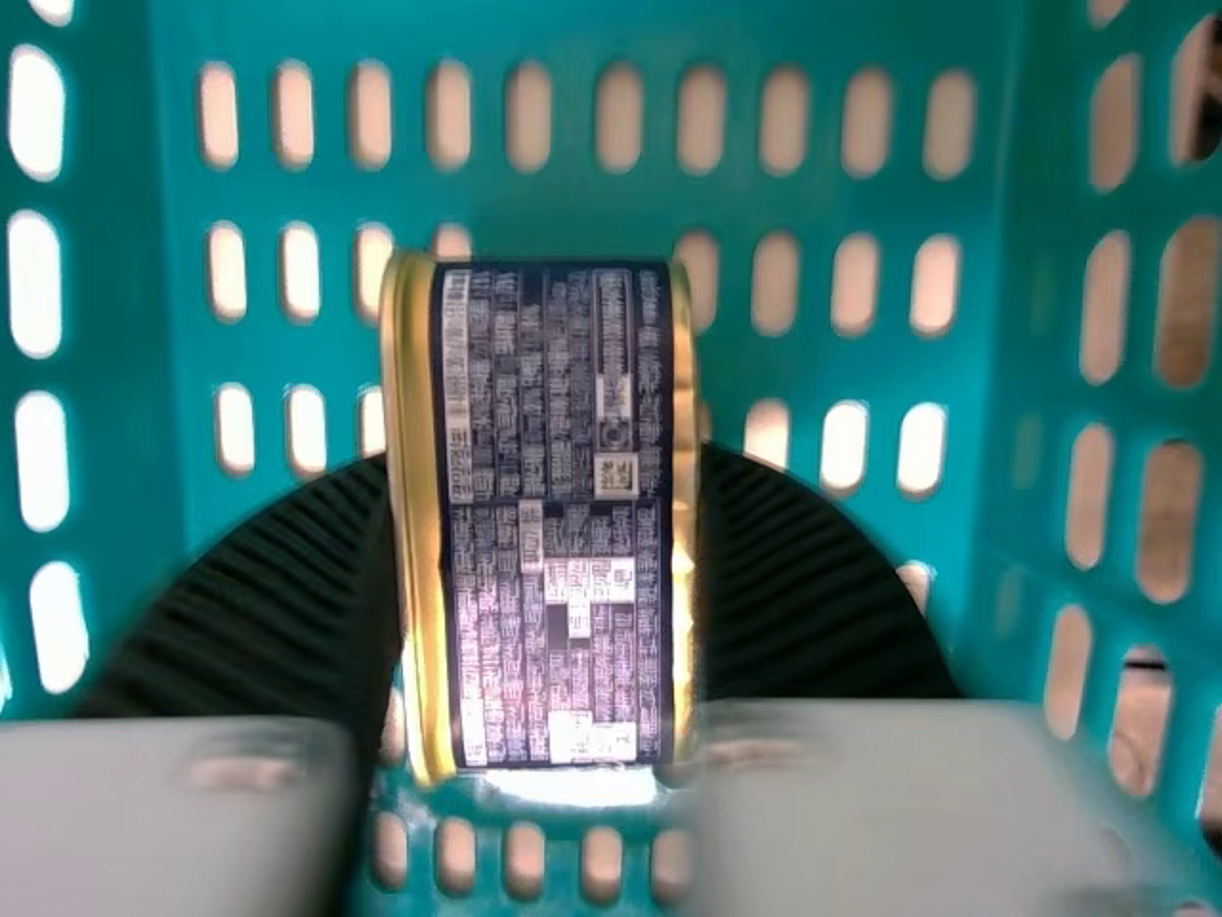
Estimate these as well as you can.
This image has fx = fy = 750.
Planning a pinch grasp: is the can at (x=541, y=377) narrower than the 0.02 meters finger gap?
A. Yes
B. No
B. No

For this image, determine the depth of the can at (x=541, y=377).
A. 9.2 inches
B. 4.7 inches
B. 4.7 inches

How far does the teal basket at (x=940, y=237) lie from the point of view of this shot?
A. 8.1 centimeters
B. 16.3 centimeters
B. 16.3 centimeters

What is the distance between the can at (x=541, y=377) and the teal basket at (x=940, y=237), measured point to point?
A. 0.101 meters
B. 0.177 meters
A. 0.101 meters

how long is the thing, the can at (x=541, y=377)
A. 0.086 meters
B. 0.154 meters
A. 0.086 meters

